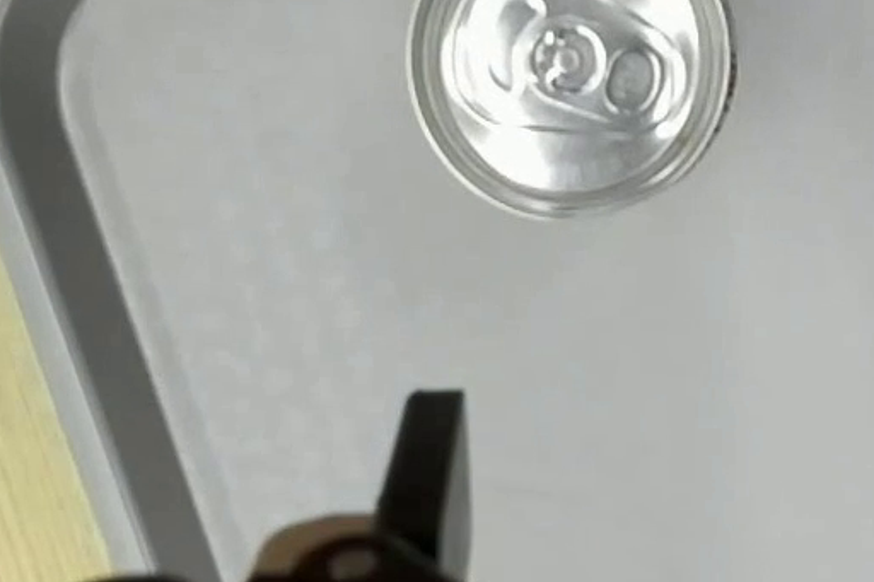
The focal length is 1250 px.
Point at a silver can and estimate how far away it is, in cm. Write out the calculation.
Location: (569, 52)
Opposite edges: (410, 52), (731, 52)
Apparent span = 731 - 410 = 321 px
Real span ~ 5.4 cm
Distance from the camera = focal length * real span / apparent span = 1250 * 5.4 / 321 = 21.0 cm
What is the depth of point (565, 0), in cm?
20.4
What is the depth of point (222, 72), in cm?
31.7
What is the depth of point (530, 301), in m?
0.323
